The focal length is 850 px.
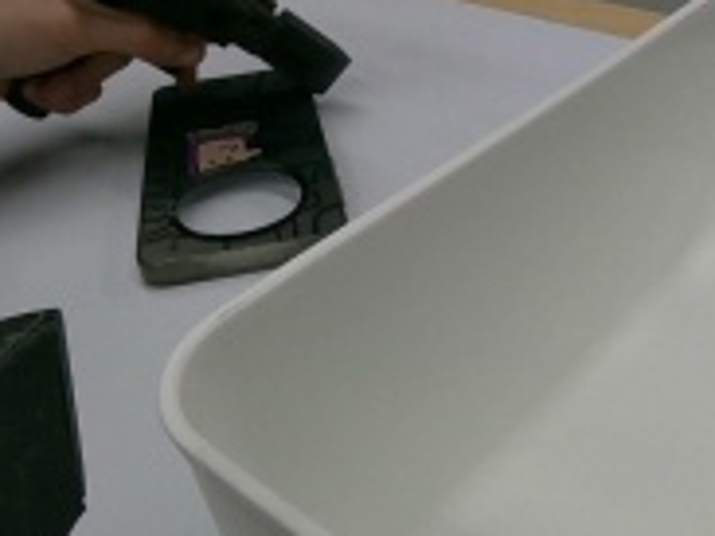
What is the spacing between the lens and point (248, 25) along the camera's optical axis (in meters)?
0.373

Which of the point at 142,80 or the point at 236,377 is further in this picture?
the point at 142,80

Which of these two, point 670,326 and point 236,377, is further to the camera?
point 670,326

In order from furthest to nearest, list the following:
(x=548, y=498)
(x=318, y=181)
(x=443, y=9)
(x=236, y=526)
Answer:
(x=443, y=9)
(x=318, y=181)
(x=548, y=498)
(x=236, y=526)

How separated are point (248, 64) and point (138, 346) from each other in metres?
0.238

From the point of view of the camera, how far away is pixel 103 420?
0.261 m

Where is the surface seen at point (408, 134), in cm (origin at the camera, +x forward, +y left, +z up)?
(39.1, -2.4, 6.1)

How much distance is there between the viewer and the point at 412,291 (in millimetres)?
175

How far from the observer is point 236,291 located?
30.7cm

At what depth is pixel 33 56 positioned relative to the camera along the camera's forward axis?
362 millimetres

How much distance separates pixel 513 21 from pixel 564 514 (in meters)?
0.355

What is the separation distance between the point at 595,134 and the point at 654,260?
0.075 metres

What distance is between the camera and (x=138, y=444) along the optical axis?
0.822 ft

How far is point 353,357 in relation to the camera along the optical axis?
169 mm

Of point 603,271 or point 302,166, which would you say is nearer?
point 603,271

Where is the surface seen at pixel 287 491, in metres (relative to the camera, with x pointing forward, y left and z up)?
(0.167, 0.013, -0.044)

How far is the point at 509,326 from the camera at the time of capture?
211 millimetres

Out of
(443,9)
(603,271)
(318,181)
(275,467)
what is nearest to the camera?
(275,467)

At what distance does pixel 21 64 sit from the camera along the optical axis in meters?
0.365

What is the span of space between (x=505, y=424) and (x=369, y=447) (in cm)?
5.6

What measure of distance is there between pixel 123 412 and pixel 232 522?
5.71 inches

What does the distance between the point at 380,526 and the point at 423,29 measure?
1.190 ft

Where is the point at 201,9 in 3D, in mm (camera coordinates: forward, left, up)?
(356, 64, 106)
